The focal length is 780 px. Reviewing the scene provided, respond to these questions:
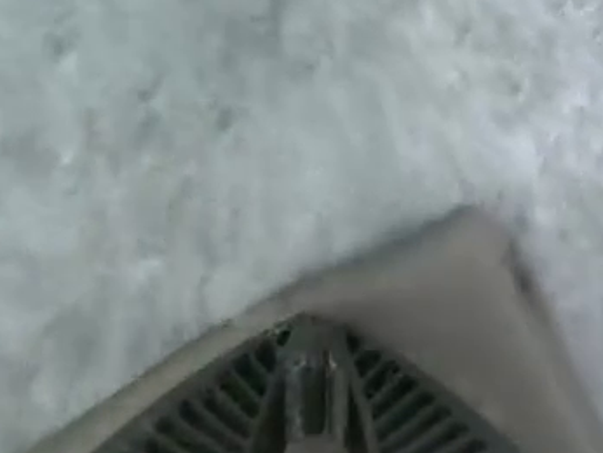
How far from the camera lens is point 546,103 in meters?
0.13

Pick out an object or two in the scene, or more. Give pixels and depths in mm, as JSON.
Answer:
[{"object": "dark shirt", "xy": [492, 351], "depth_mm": 136}]

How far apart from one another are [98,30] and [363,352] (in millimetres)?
66

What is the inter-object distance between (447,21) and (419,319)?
50 millimetres

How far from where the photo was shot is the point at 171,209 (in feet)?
0.45

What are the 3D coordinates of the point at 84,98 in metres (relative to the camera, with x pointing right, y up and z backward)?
(-0.035, 0.021, -0.130)

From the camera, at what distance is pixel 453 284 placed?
0.437ft

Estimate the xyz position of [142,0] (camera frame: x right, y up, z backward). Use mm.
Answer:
(-25, 35, -125)

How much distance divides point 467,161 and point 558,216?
20 millimetres

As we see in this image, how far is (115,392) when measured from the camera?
14.7cm

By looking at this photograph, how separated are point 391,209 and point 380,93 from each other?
0.067ft

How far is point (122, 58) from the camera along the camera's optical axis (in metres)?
0.13

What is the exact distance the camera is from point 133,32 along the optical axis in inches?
4.98

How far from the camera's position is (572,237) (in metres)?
0.14

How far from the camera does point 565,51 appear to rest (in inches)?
4.97
